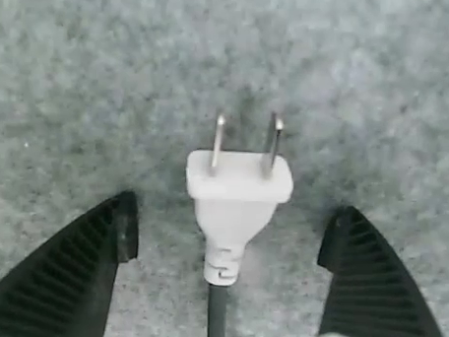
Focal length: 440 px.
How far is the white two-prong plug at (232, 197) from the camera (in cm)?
10.3
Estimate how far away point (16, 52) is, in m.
0.103
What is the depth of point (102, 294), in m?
0.100
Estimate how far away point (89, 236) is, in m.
0.104
